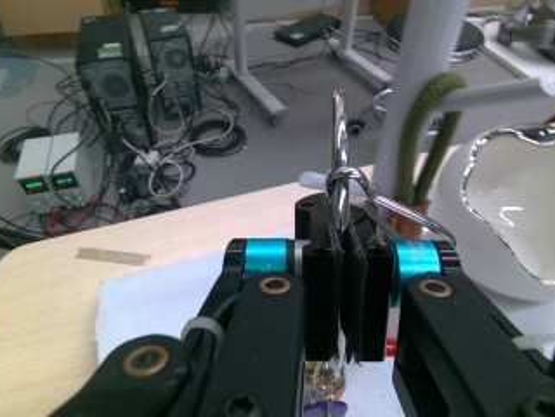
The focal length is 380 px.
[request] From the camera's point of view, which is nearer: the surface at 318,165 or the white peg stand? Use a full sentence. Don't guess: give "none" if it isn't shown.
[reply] Checking the surface at 318,165 against the white peg stand, the one with less depth is the white peg stand.
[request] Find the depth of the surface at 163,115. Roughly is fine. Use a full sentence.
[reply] The range from the camera to the surface at 163,115 is 5 ft.
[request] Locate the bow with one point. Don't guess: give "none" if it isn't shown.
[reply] none
